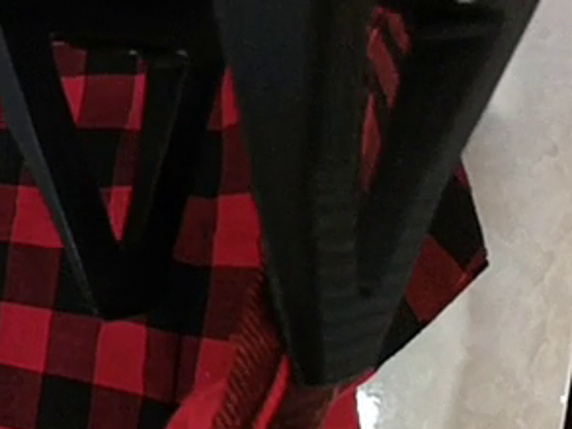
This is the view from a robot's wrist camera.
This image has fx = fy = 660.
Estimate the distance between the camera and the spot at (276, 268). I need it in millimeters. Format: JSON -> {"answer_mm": 90}
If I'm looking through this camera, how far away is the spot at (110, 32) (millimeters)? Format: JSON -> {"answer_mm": 132}
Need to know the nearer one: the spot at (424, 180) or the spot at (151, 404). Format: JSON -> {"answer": "spot at (424, 180)"}
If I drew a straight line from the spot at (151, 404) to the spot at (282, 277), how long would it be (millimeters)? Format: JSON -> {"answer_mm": 293}
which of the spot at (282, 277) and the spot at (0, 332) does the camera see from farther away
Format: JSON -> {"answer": "spot at (0, 332)"}
